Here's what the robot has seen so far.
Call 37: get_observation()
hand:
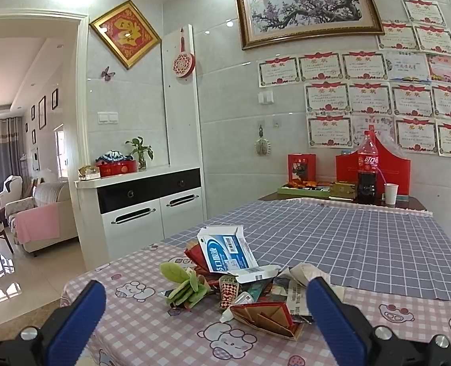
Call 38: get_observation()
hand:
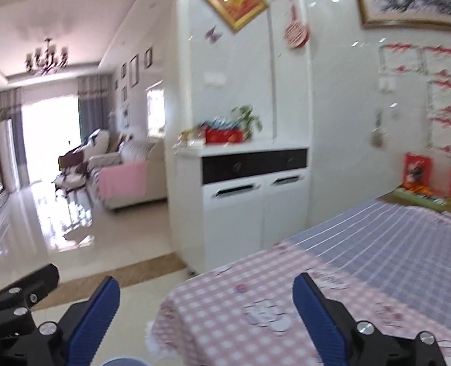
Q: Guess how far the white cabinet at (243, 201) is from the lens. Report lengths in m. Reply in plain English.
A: The distance from the camera to the white cabinet at (243, 201) comes out to 1.40 metres.
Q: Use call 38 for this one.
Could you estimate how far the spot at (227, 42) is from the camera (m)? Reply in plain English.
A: The spot at (227, 42) is at a depth of 1.52 metres.
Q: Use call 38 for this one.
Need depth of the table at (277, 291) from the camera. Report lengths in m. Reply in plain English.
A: The depth of the table at (277, 291) is 0.40 metres.
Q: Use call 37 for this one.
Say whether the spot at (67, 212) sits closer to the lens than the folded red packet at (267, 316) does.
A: No.
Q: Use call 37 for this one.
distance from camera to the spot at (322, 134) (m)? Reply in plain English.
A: The spot at (322, 134) sits 1.39 metres from the camera.
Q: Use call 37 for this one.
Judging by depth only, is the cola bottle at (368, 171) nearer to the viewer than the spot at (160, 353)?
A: No.
